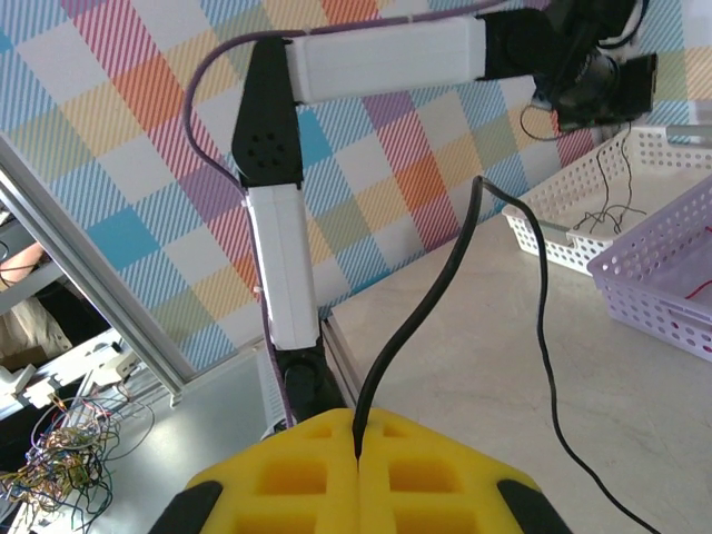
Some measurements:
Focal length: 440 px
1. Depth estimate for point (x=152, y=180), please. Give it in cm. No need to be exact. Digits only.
73
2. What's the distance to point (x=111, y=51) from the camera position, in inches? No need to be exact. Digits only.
26
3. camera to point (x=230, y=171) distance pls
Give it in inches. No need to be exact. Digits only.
30
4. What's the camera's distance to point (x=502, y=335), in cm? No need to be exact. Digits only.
59
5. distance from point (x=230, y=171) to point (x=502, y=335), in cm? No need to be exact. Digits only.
51
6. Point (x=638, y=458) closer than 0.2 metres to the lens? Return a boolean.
false
